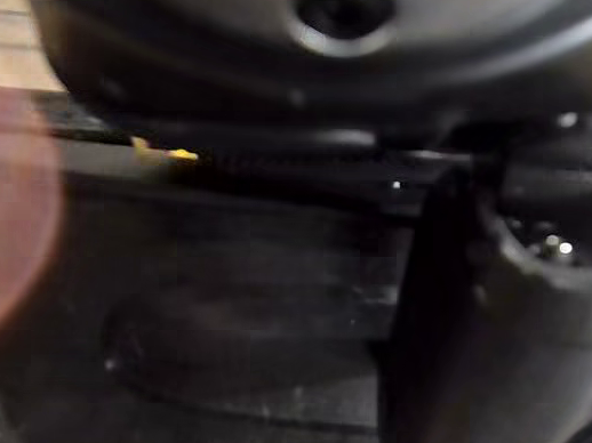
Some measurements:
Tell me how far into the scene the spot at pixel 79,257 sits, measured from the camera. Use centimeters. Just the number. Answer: 8.3
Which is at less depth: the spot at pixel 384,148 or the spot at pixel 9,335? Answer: spot at pixel 384,148
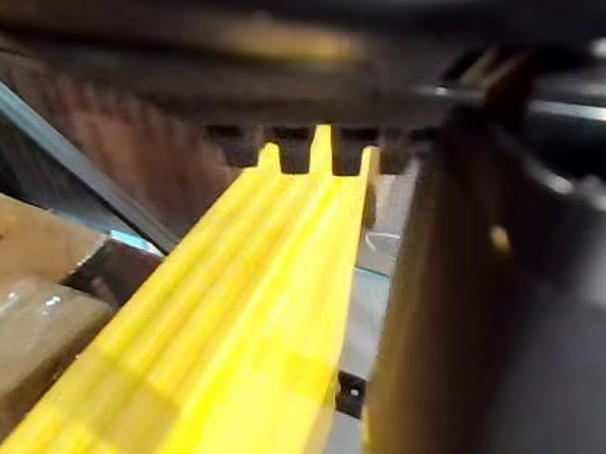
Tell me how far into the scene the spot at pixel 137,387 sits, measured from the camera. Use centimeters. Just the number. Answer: 15.7
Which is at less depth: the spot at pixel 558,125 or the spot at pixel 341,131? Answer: spot at pixel 558,125
